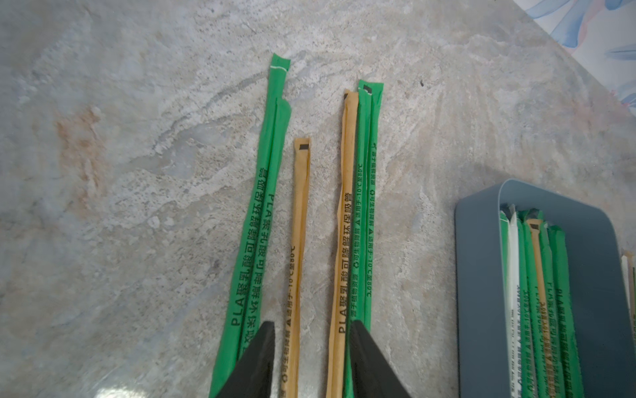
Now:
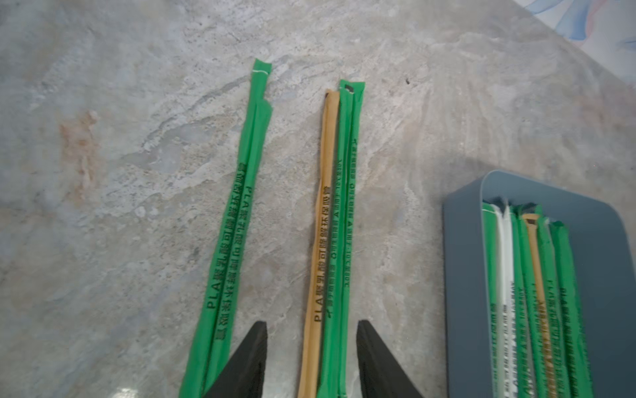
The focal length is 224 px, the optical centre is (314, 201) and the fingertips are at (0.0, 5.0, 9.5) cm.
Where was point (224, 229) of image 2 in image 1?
[246, 240]
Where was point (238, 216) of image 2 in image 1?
[261, 226]
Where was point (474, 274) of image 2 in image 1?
[491, 281]
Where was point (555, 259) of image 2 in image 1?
[552, 262]
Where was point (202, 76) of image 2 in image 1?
[216, 70]
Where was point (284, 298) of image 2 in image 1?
[308, 309]
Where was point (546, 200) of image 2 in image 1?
[548, 206]
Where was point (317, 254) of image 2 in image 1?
[340, 263]
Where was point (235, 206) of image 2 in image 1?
[257, 215]
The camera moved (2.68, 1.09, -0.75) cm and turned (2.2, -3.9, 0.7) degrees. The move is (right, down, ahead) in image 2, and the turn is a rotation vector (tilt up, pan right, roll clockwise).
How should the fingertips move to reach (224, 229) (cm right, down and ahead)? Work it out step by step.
In image 1: (246, 240)
Lens distortion: small
Without the rotation = (246, 240) rotated by (-2.2, 3.9, -0.7) degrees = (262, 249)
Parallax in x = 262 − 224 = 38 px
Pixels from centre = 262 − 314 = -52 px
Depth = (focal length × move right − pixels from centre × move ahead) / parallax = (224 × 2.68 − (-52) × (-0.75)) / 38 = (600.32 − 39) / 38 = 561.32 / 38 = 14.8 cm
Right of the camera ≈ -6.0 cm
Down from the camera ≈ 1.7 cm
Offset = (right, down, depth) − fingertips = (-6.0, 1.7, 14.8) − (0.0, 5.0, 9.5) = (-6.0, -3.3, 5.3) cm
Would closing now pinch that exact spot? no
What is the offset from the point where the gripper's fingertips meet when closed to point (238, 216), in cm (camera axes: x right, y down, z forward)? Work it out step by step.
In image 1: (261, 226)
Lens distortion: small
Without the rotation = (261, 226) rotated by (-2.2, 3.9, -0.7) degrees = (277, 235)
Parallax in x = 277 − 238 = 39 px
Pixels from centre = 277 − 314 = -37 px
Depth = (focal length × move right − pixels from centre × move ahead) / parallax = (224 × 2.68 − (-37) × (-0.75)) / 39 = (600.32 − 27.75) / 39 = 572.57 / 39 = 14.7 cm
Right of the camera = (x − centre x) × depth / focal length = (238 − 314) × 14.7 / 224 = -5.0 cm
Down from the camera = (y − centre y) × depth / focal length = (216 − 201) × 14.7 / 224 = 1.0 cm
Offset = (right, down, depth) − fingertips = (-5.0, 1.0, 14.7) − (0.0, 5.0, 9.5) = (-5.0, -4.0, 5.2) cm
Would closing now pinch that exact spot? no
